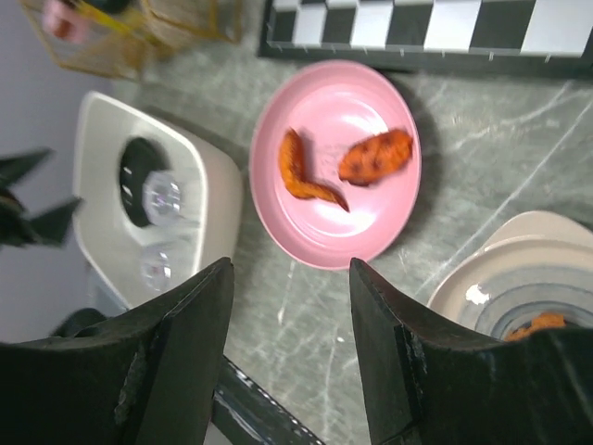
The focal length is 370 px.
Q: For lining up with the food at (377, 157), which lateral direction is correct for the gripper?
A: right
Q: Which sideways direction, as seen in the image, moves the gripper toward the pink plate at (338, 102)?
A: right
